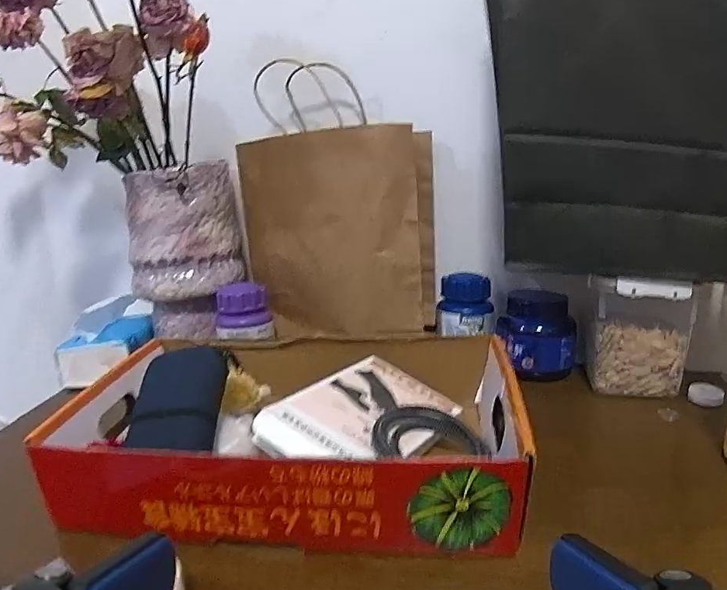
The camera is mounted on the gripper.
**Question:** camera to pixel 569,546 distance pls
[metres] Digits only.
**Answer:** 0.112

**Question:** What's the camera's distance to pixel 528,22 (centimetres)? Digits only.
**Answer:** 48.1

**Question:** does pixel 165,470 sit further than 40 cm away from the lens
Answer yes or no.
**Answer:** No

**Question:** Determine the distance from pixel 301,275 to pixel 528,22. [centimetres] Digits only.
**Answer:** 35.1

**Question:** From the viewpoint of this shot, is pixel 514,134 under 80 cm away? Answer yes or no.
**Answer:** Yes

